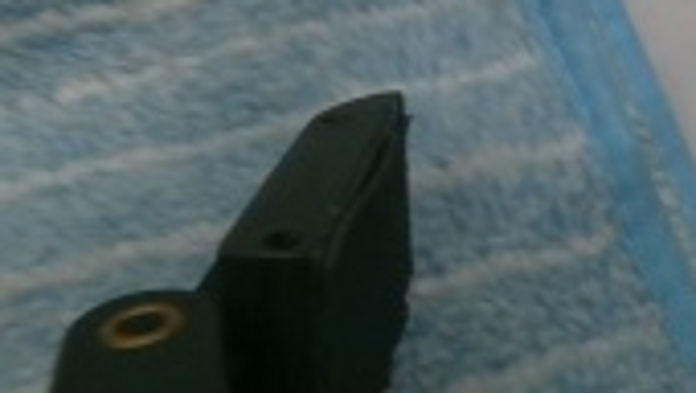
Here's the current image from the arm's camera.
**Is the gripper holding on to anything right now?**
No, it doesn't appear to be holding anything.

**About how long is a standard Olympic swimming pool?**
An Olympic swimming pool is 50 metres long.

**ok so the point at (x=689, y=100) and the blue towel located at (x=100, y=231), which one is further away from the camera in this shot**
point at (x=689, y=100)

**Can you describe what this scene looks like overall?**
A dark gripper finger reaches in from the bottom of the view over a soft blue cloth with whitish stripes. The cloth has a smoother, brighter blue border on the right, with a pale surface just visible beyond it. The picture is rather blurry.

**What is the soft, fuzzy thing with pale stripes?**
A blue striped towel or cloth.

